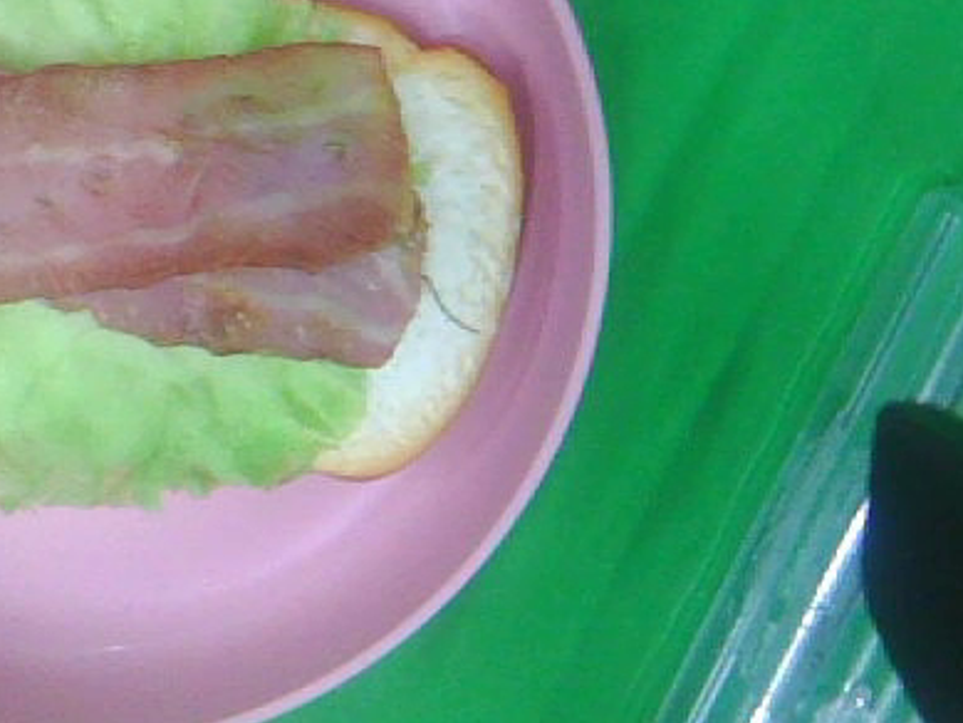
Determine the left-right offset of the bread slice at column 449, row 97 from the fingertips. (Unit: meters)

0.017 m to the right

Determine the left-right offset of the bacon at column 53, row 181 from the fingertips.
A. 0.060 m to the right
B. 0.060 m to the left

B

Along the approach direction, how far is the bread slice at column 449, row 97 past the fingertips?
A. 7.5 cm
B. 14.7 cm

B

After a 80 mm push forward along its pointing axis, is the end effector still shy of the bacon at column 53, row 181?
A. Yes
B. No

A

